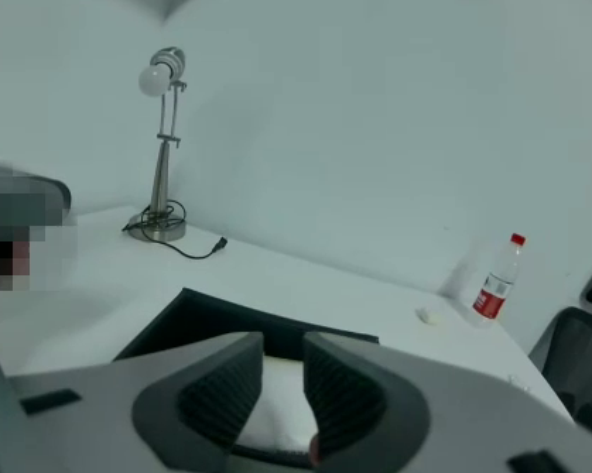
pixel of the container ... <192, 311>
